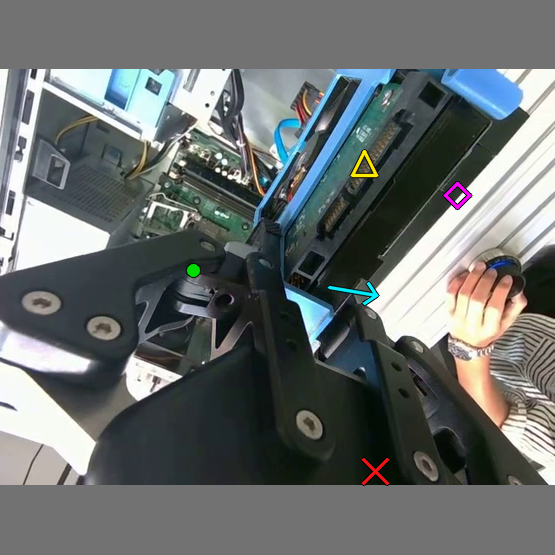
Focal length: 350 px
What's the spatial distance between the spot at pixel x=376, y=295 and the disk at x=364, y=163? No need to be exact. Approximately 491 mm.
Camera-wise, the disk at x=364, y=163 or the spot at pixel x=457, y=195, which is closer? Pretty sure it's the disk at x=364, y=163.
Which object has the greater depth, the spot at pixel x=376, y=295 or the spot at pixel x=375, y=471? The spot at pixel x=376, y=295 is more distant.
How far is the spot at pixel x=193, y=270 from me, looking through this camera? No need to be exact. The spot at pixel x=193, y=270 sits about 100 mm away.
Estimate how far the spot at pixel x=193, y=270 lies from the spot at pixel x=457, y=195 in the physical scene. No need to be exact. I'd say 278 mm.
